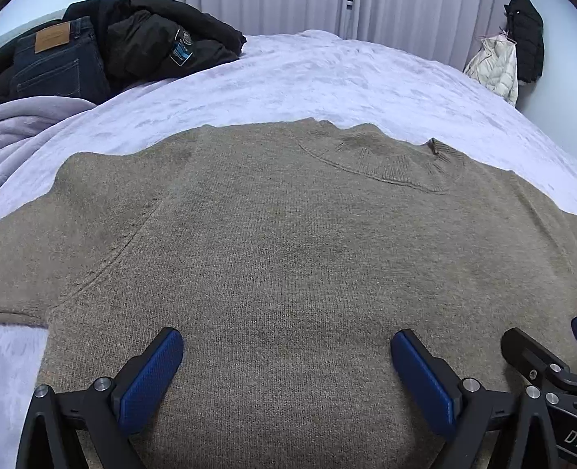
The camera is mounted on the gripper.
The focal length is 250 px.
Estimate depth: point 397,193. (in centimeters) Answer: ~16.1 centimeters.
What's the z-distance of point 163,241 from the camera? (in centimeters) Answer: ~12.4 centimeters.
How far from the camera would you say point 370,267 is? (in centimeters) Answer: ~12.3 centimeters.
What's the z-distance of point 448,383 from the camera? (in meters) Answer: ~0.060 meters.
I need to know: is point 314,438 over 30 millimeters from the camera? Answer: Yes.
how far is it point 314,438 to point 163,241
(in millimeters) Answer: ~117 millimeters.
